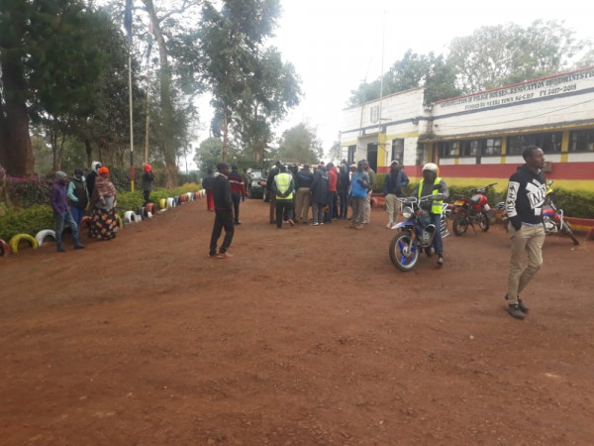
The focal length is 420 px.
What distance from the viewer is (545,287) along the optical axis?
597 centimetres

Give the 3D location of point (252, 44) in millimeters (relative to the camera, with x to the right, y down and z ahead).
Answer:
(-3245, -13162, 31266)

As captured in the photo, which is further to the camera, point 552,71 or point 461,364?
point 552,71

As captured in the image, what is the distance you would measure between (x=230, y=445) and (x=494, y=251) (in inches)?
293

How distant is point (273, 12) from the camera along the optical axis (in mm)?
30797

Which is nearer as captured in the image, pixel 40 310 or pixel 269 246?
pixel 40 310

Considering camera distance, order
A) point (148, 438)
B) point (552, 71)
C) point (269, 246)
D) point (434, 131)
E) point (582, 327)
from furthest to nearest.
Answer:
point (552, 71), point (434, 131), point (269, 246), point (582, 327), point (148, 438)

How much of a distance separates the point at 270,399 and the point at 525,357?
7.77ft

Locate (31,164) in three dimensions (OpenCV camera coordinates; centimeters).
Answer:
(-873, -194, 1395)

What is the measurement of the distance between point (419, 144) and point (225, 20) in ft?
56.0

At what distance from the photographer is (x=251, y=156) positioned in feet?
161

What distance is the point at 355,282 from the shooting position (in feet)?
20.5

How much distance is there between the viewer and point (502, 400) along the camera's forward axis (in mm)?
3059

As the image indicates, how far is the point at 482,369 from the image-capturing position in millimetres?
3555

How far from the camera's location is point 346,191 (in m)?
12.7

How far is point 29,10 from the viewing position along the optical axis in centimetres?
1173

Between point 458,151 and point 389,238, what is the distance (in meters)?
11.8

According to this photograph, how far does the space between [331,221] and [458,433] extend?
9763mm

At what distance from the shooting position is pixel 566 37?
27062mm

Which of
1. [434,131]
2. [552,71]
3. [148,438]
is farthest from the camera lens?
[552,71]

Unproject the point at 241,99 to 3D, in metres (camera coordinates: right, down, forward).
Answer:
(-4.07, -8.97, 30.88)

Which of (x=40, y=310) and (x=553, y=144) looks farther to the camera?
(x=553, y=144)

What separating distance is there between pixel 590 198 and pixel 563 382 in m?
8.47
